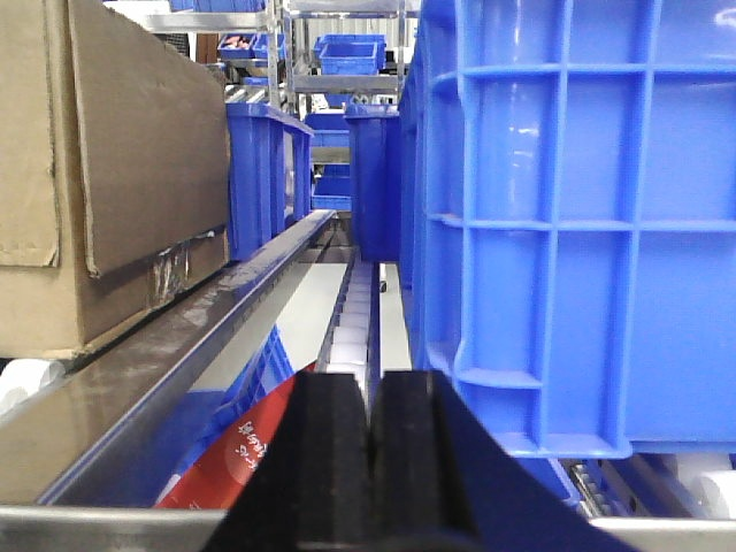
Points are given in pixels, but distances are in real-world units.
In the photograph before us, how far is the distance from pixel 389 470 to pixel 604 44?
0.538 ft

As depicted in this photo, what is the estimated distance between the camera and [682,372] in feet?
0.679

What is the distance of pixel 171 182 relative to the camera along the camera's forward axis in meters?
0.433

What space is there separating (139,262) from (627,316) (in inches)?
12.11

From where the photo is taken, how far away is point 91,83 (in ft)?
1.013

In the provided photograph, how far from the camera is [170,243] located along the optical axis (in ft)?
1.420

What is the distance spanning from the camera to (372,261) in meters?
0.653

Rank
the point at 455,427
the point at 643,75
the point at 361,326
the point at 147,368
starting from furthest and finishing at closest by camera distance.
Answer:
the point at 361,326, the point at 147,368, the point at 643,75, the point at 455,427

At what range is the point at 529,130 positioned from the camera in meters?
0.193

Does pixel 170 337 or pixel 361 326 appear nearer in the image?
pixel 170 337

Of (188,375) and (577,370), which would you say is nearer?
(577,370)

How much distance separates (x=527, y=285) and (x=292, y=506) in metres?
0.148

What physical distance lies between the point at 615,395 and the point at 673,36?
0.122m

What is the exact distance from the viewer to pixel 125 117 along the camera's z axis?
1.153 ft

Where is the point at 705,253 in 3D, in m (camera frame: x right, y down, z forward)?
(0.116, -0.002, 0.198)

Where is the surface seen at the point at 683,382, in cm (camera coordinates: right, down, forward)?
(11.4, 4.5, 20.8)

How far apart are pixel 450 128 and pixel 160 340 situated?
176 mm

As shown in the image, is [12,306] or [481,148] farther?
[12,306]

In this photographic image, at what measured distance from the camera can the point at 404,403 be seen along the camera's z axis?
99 mm

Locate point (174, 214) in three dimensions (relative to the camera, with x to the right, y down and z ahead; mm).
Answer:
(-150, -34, 440)

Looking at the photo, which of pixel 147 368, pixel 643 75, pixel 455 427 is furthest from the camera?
pixel 147 368

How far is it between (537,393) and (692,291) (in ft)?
0.212

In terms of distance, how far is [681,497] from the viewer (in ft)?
0.855
